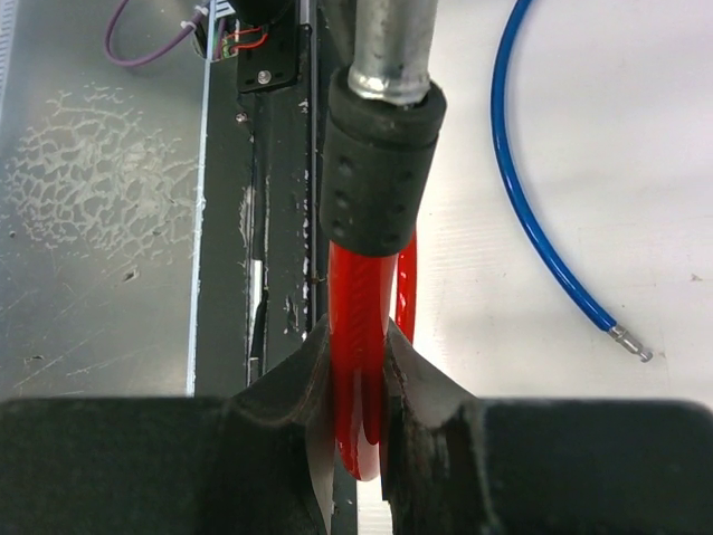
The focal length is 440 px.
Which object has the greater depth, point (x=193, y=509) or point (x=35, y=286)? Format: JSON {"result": "point (x=35, y=286)"}
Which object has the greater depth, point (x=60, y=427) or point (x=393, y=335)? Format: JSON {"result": "point (x=393, y=335)"}
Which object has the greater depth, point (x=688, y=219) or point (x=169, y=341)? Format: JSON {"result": "point (x=169, y=341)"}
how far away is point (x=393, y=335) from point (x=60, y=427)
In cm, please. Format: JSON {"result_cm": 9.2}
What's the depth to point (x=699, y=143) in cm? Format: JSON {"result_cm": 33.2}
